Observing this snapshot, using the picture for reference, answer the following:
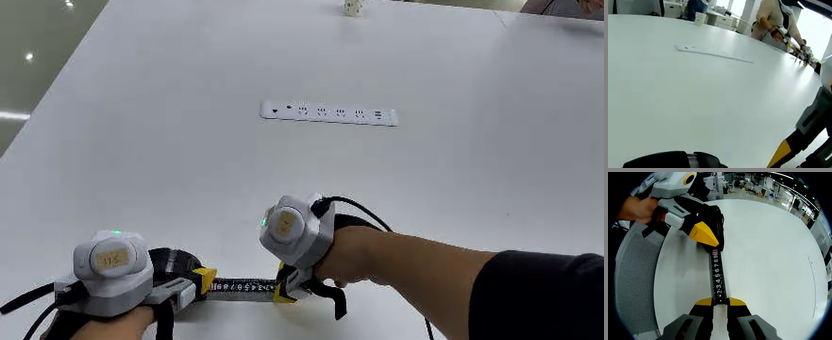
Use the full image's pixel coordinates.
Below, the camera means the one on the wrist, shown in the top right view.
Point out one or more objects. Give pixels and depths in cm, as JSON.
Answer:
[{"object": "white power strip", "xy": [713, 54], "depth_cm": 53.6}]

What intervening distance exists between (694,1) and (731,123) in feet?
8.258

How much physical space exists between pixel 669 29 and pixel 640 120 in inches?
23.76

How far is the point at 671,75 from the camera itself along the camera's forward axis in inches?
12.40

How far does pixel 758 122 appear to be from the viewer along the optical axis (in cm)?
29.1

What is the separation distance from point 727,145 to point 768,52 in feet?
3.094

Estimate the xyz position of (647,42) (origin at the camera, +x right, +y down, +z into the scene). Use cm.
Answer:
(-22.1, -14.0, 44.8)

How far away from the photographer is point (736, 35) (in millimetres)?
1145

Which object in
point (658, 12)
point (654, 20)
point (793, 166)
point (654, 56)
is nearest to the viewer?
point (793, 166)

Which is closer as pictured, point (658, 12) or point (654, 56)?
point (654, 56)

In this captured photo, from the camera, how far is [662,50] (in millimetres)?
426

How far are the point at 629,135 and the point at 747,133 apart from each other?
183 millimetres

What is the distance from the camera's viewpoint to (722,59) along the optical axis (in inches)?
20.85

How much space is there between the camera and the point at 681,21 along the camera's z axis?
3.222 feet

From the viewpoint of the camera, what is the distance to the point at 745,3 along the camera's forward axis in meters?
5.469

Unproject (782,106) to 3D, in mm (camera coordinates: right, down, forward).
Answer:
(173, 52, 402)

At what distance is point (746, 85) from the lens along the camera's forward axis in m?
0.413

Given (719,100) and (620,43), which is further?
(620,43)
